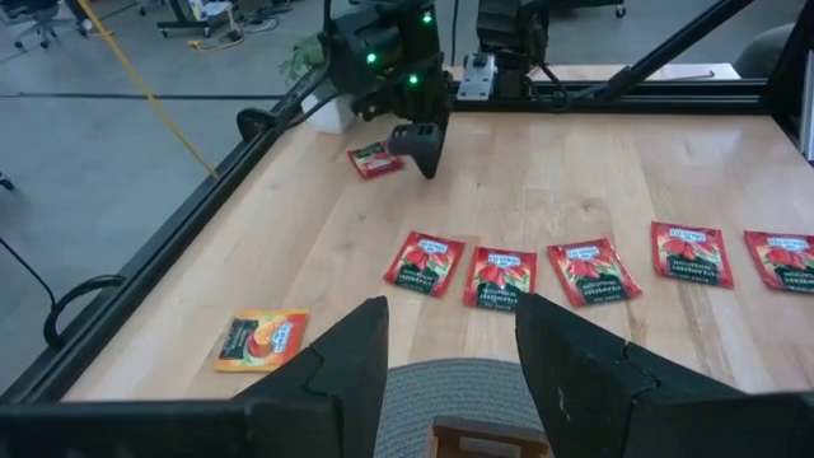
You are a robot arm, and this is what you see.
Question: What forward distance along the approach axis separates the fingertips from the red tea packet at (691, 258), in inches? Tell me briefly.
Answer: 10.9 inches or so.

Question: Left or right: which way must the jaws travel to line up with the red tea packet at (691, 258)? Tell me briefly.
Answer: Right for the red tea packet at (691, 258).

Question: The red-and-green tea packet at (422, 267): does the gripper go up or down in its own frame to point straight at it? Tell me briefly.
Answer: It's down in the gripper's frame.

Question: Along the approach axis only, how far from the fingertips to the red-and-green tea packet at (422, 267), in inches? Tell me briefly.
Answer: Still 11.8 inches.

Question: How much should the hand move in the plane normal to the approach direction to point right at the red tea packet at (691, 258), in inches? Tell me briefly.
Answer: You'd move 10.5 inches right and 4.2 inches down.

